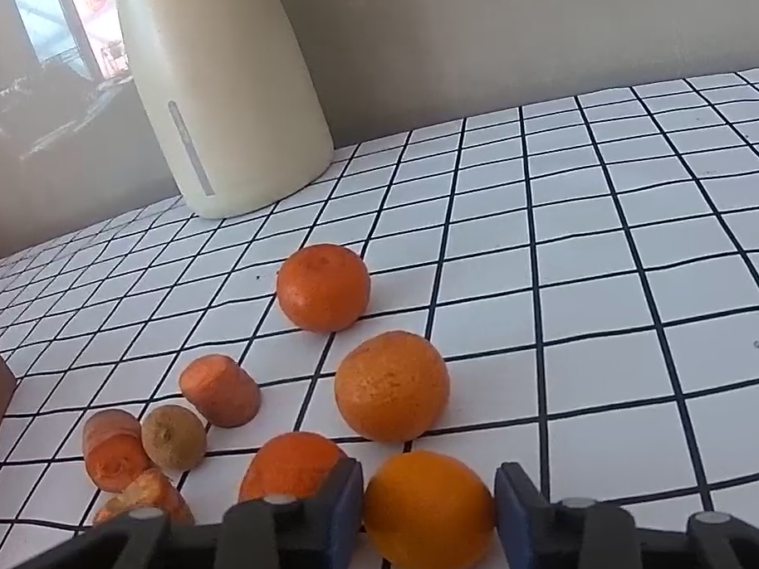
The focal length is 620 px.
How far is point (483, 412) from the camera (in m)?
0.217
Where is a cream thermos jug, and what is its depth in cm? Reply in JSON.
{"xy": [220, 75], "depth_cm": 39.8}
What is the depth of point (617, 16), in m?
0.457
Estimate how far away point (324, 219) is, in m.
0.403
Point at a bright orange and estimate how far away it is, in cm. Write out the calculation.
Pixel: (391, 390)
Edge pixels: (347, 422), (438, 354)
Span in the image = √((438 - 347)² + (422 - 354)²) = 114 px
True span ≈ 3.8 cm
Distance = focal length · true span / span in the image = 620 · 3.8 / 114 = 20.7 cm
